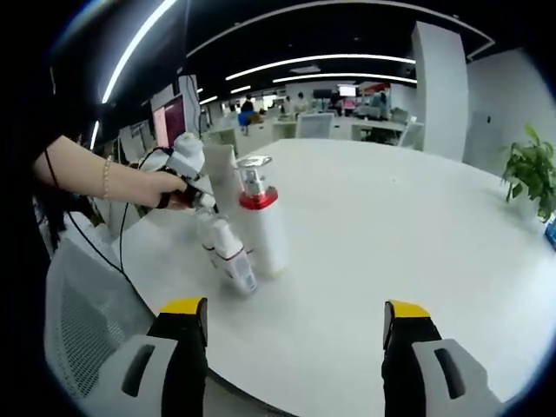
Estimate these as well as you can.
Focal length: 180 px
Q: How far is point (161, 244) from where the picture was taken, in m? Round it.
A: 0.35 m
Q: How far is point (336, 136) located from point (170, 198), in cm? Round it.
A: 232 cm
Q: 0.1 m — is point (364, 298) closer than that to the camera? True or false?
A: False
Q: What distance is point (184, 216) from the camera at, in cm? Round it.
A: 44 cm
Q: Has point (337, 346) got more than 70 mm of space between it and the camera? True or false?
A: True
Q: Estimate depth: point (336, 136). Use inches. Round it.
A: 87 in
